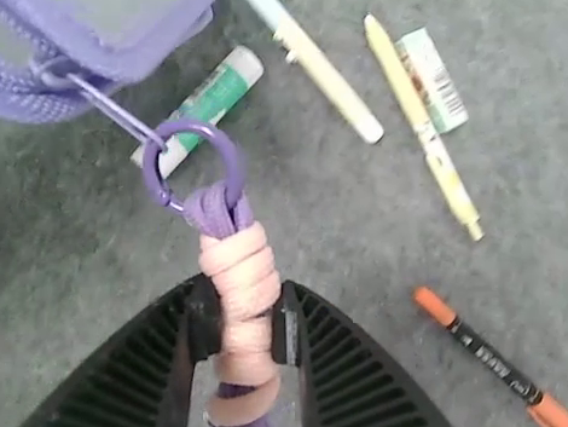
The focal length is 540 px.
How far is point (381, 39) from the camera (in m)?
0.313
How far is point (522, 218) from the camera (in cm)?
33.7
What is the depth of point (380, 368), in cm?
10.0
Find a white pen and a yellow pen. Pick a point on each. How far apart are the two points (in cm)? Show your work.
White pen: pixel (288, 32), depth ≈ 29.7 cm
Yellow pen: pixel (438, 159), depth ≈ 31.5 cm
Offset across the image ≈ 11.0 cm
Depth offset = 31.5 − 29.7 = 1.8 cm
Total distance = √(offset across the image² + depth offset²) = √(11.0² + 1.8²) = 11.1 cm
